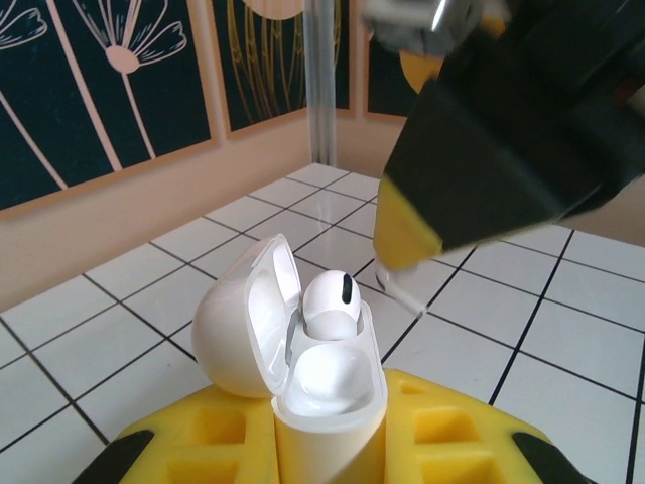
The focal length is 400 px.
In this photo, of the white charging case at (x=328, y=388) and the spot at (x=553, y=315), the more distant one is the spot at (x=553, y=315).
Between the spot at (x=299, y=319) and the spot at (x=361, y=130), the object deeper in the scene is the spot at (x=361, y=130).
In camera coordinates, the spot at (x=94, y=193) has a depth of 0.526 m.
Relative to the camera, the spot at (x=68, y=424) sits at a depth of 0.340 m.
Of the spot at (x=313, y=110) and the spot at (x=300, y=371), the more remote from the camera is the spot at (x=313, y=110).
